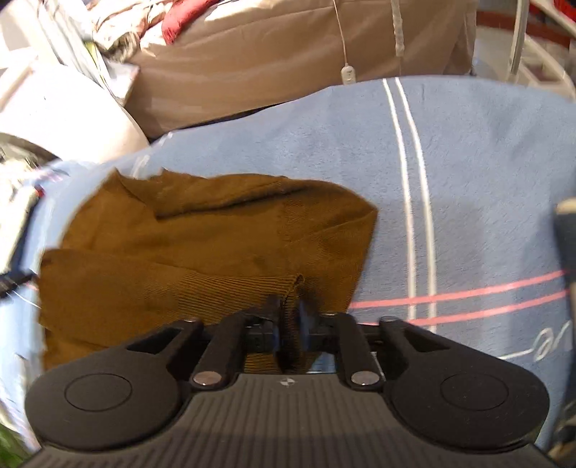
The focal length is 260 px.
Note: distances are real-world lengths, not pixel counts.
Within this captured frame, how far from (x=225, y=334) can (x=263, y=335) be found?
1.6cm

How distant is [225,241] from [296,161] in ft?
0.314

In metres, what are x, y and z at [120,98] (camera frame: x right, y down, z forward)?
(-0.690, -0.554, 0.811)

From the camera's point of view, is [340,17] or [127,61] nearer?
[340,17]

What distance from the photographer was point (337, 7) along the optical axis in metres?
0.579

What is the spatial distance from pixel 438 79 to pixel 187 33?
86.1 centimetres

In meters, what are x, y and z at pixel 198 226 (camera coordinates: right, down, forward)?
(-0.081, -0.007, 0.223)

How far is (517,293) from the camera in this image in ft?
0.444

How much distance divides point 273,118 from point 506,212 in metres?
0.246

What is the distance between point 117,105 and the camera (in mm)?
821

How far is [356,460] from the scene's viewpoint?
3.3 cm

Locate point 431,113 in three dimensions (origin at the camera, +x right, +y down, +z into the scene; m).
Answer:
(0.132, -0.115, 0.208)

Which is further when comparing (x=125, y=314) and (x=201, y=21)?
(x=201, y=21)

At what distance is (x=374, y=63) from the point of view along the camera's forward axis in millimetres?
768

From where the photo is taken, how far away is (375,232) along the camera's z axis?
7.54 inches

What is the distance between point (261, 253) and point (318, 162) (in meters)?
0.098

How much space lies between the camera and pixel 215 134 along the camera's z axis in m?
0.291

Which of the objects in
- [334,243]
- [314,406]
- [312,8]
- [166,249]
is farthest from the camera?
[312,8]

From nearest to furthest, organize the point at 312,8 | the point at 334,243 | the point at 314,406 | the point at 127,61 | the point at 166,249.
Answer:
the point at 314,406 < the point at 334,243 < the point at 166,249 < the point at 312,8 < the point at 127,61

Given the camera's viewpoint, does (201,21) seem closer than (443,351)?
No

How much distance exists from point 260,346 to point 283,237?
110mm

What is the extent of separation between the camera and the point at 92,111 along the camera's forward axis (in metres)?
0.706

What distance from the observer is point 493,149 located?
172 mm
